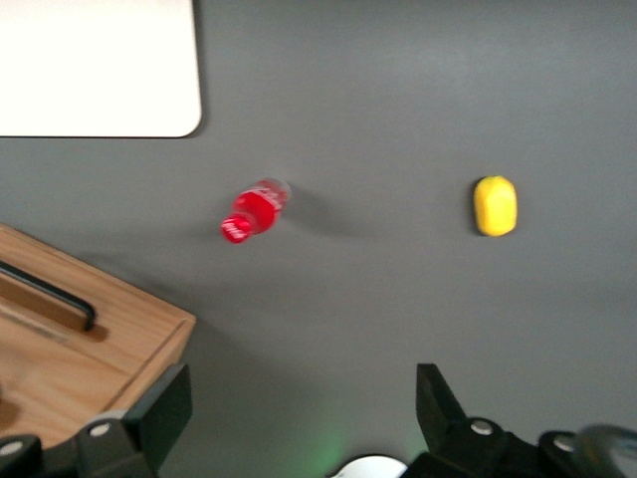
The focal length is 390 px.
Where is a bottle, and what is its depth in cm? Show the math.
Pixel: (257, 208)
Edges: (240, 194), (271, 225)
Span in pixels = sqrt((271 - 240)^2 + (225 - 194)^2) = 44 px
True span: about 4.9 cm
Distance from the camera = focal length * true span / span in pixels = 390 * 4.9 / 44 = 43.4 cm
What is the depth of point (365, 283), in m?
0.575
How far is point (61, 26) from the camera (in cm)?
48.7
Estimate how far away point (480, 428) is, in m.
0.093
